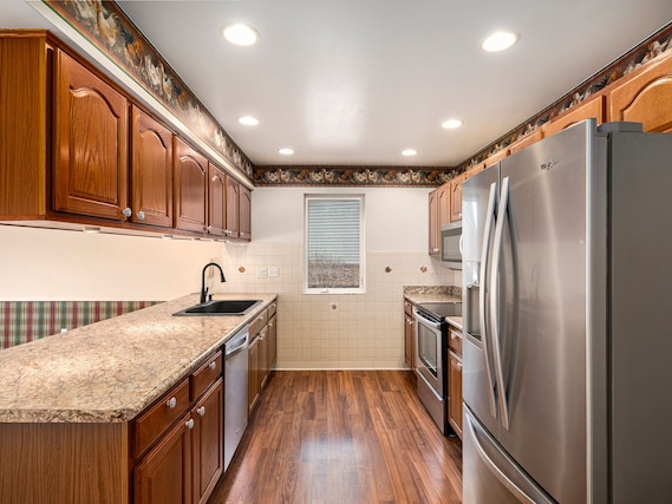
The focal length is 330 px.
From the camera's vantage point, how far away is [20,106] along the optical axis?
1171mm

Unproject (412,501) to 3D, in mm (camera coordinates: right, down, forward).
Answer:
(440, 1422, 1898)

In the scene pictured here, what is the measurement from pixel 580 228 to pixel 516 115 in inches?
74.9

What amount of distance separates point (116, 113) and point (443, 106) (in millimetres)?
1975

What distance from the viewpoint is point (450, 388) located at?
8.10ft

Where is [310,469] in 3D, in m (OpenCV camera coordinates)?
(-0.17, 1.41, 2.19)

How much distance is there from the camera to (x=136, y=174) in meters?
1.65

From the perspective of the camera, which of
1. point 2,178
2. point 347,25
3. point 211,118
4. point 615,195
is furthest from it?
point 211,118

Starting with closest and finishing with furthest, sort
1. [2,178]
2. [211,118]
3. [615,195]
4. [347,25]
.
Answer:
1. [615,195]
2. [2,178]
3. [347,25]
4. [211,118]

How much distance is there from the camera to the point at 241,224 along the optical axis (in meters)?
3.62

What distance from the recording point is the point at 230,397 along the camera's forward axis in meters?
2.12

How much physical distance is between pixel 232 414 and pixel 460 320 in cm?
168

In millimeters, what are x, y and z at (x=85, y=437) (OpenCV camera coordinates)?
(-773, 573, 1063)

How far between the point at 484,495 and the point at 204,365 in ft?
4.74

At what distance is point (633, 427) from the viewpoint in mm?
974

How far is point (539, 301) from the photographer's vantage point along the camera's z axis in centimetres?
114

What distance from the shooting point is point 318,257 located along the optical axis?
4.19 meters

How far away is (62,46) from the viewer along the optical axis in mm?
1218

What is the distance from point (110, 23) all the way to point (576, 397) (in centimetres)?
220

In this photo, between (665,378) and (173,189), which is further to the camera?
(173,189)

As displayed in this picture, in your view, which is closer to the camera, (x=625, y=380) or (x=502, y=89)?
(x=625, y=380)

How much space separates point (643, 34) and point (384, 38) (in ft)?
4.01

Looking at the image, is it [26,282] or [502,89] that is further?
[26,282]
